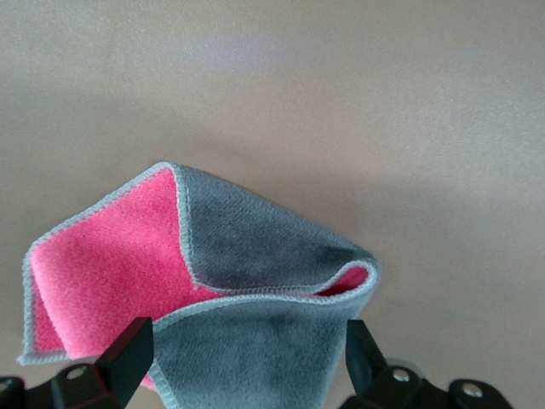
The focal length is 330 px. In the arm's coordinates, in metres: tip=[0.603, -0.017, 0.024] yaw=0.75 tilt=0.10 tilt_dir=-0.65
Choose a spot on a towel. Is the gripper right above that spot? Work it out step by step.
Towel: pixel (249, 289)
Spot straight below the gripper: (253, 317)
Offset right in the picture ≈ -0.002 m
Offset up in the picture ≈ 0.011 m
Picture right, in the arm's axes = (cos(yaw), sin(yaw)) = (cos(0.75), sin(0.75)) = (0.732, 0.682)
Picture up, in the arm's axes = (-sin(yaw), cos(yaw)) = (-0.682, 0.732)
Move = offset right · picture right + offset up · picture up = -0.002 · (0.732, 0.682) + 0.011 · (-0.682, 0.732) = (-0.009, 0.007) m
New position = tip + move = (0.603, -0.017) + (-0.009, 0.007) = (0.594, -0.010) m
Length of the move = √((-0.009)² + 0.007²) = 0.011 m
Lined up (within 0.02 m)? 0.011 < 0.02, so yes
